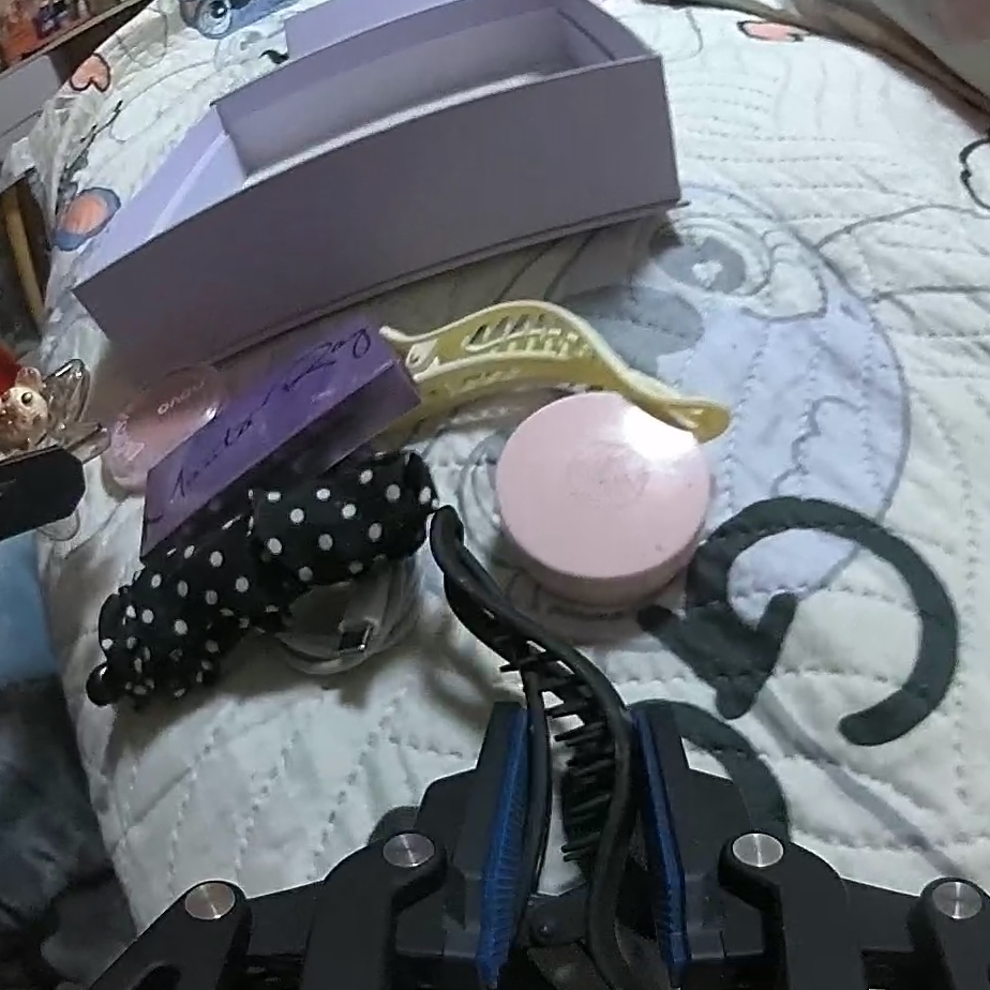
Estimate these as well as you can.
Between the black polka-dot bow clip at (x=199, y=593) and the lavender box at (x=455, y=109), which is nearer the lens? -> black polka-dot bow clip
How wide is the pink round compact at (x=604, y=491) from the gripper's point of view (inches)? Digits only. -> 2.0
